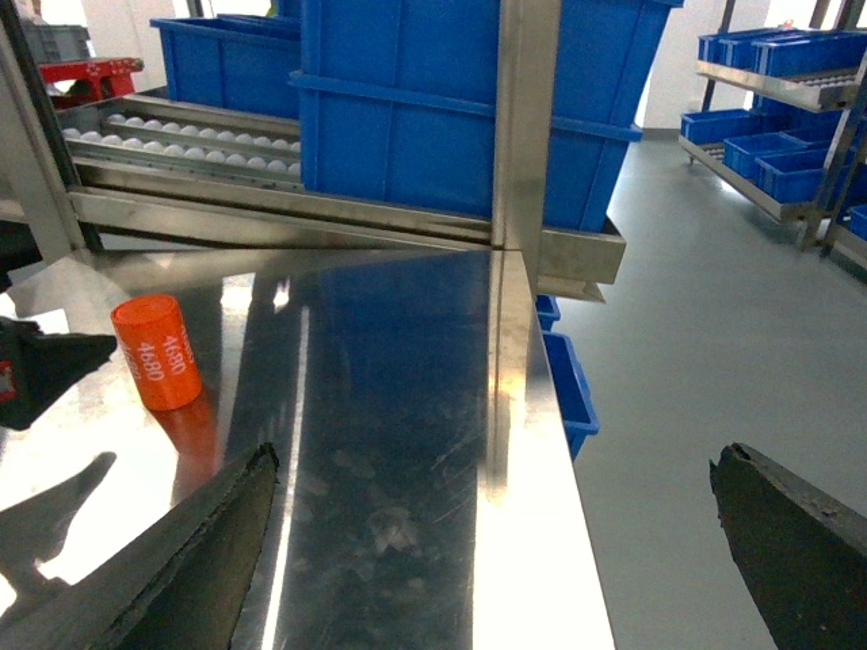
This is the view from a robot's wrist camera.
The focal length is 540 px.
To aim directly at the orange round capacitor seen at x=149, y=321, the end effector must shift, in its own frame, down.
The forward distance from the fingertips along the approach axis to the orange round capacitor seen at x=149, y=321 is 26.6 cm.
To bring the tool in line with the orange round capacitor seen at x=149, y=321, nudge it left.
